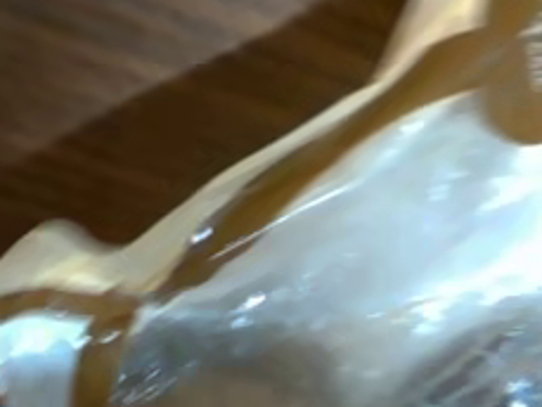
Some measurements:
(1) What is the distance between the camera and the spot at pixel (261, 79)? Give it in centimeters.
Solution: 9.6
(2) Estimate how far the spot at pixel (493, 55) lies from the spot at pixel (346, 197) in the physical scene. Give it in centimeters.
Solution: 2.4
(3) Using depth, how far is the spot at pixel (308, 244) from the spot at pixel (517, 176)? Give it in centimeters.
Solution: 2.7
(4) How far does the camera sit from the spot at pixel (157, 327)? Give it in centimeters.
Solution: 9.7
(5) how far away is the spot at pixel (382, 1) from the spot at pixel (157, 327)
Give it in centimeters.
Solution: 4.8
